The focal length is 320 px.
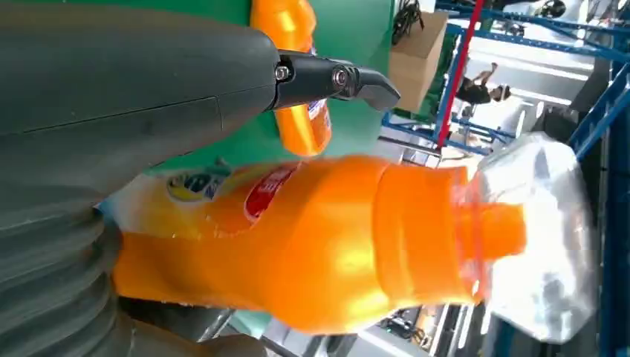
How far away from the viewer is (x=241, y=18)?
373 mm

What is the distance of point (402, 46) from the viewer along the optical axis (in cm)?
94.6
